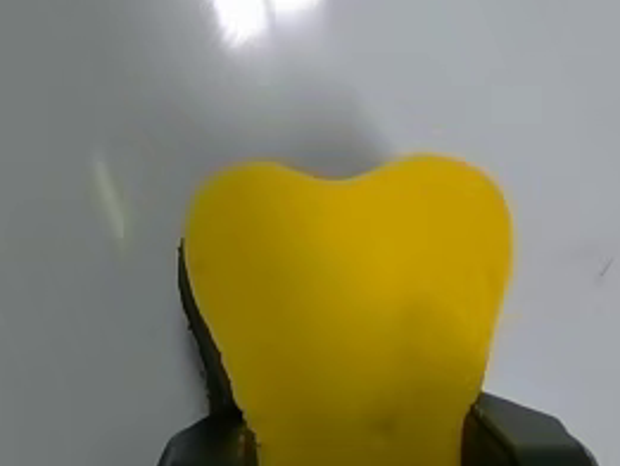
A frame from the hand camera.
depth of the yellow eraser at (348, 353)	8.9 cm
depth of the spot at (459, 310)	9.2 cm
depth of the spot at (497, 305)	9.4 cm
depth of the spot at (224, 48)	13.0 cm
